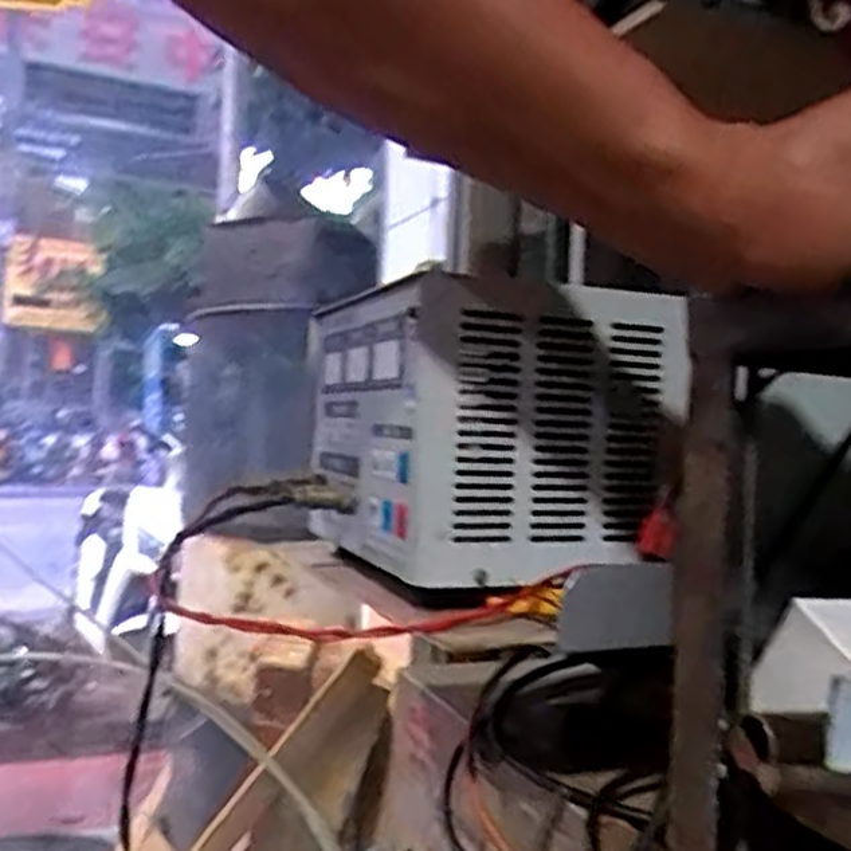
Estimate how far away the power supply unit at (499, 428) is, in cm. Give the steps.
Opposite edges: (314, 409), (687, 409)
Physical size ≈ 20.4 cm
Size in the image = 687 − 314 = 373 px
Focal length ≈ 910 px
Distance = focal length × physical size ÷ size in the image = 910 × 20.4 ÷ 373 = 49.8 cm
